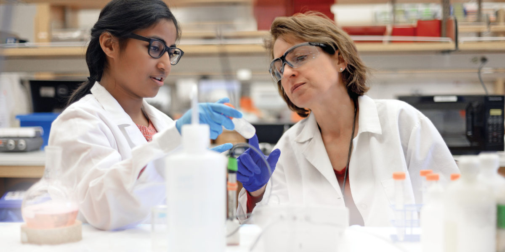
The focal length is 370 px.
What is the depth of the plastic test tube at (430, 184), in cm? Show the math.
Edges: (430, 173), (425, 204)
True size ≈ 6.6 cm
Size in pixels = sqrt((430 - 425)^2 + (204 - 173)^2) = 31 px
Depth = focal length * true size / size in pixels = 370 * 6.6 / 31 = 78.8 cm
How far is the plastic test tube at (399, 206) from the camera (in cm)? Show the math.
Edges: (398, 171), (398, 240)
True size ≈ 15.7 cm
Size in pixels = 240 - 171 = 69 px
Depth = focal length * true size / size in pixels = 370 * 15.7 / 69 = 84.2 cm
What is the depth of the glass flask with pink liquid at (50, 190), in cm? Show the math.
Edges: (49, 146), (49, 228)
True size ≈ 19.0 cm
Size in pixels = 228 - 146 = 82 px
Depth = focal length * true size / size in pixels = 370 * 19.0 / 82 = 85.7 cm
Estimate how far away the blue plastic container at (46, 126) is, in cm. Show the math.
Edges: (16, 116), (58, 115)
True size ≈ 30.3 cm
Size in pixels = sqrt((58 - 16)^2 + (116 - 115)^2) = 42 px
Depth = focal length * true size / size in pixels = 370 * 30.3 / 42 = 266.9 cm
